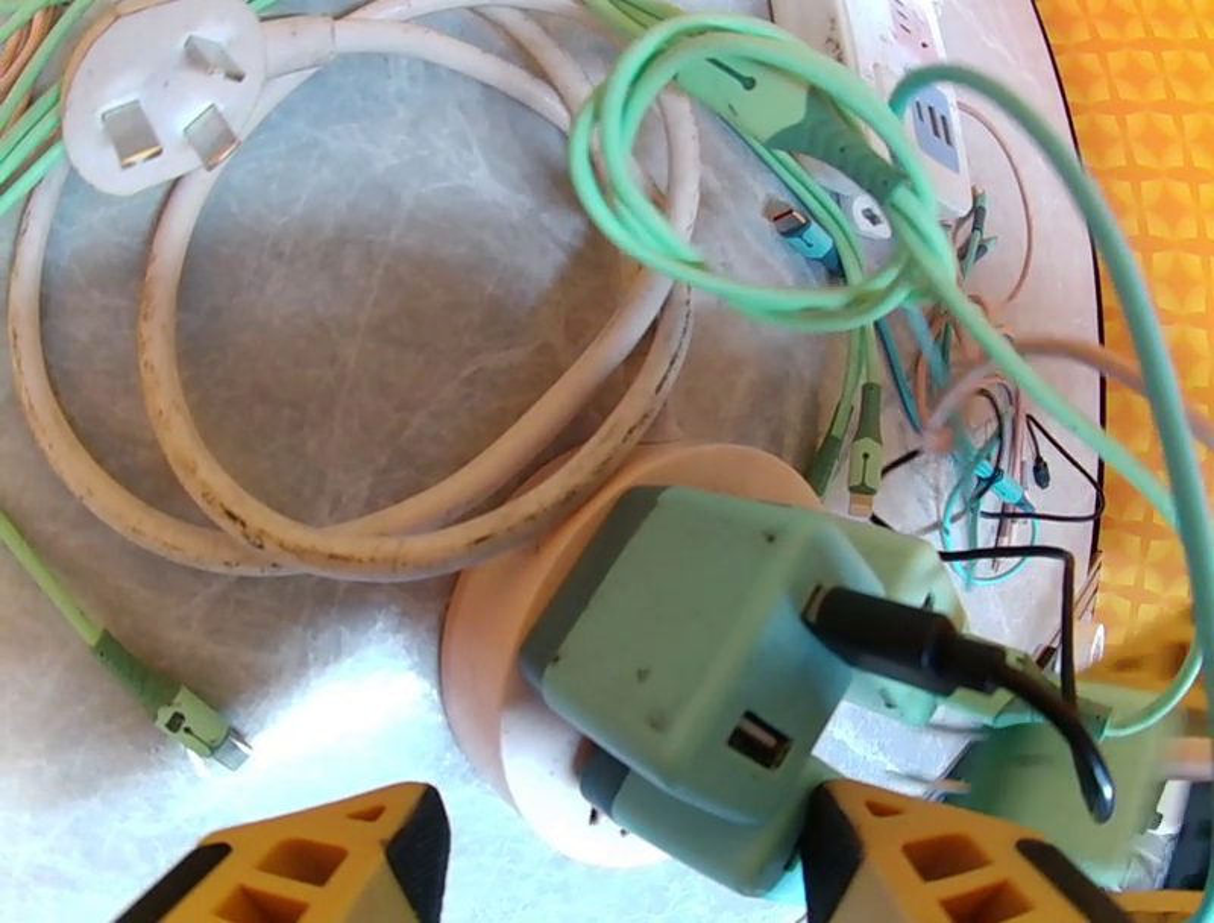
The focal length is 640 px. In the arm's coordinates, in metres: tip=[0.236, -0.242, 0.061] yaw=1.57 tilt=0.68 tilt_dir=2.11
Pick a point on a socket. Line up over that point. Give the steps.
Socket: pixel (500, 667)
Where the gripper would land: (549, 737)
Gap right in the image ≈ -0.008 m
Gap up in the image ≈ 0.015 m
Image right, in the arm's axes = (cos(yaw), sin(yaw)) = (cos(1.57), sin(1.57)) = (0.001, 1.000)
Image up, in the arm's axes = (-sin(yaw), cos(yaw)) = (-1.000, 0.001)
Move = gap right × image right + gap up × image up = -0.008 × (0.001, 1.000) + 0.015 × (-1.000, 0.001) = (-0.015, -0.008) m
Goal = tip + move = (0.236, -0.242) + (-0.015, -0.008) = (0.221, -0.250) m
Distance to move = √((-0.015)² + (-0.008)²) = 0.017 m
Lined up already (within 0.02 m)? 0.017 < 0.02, so yes
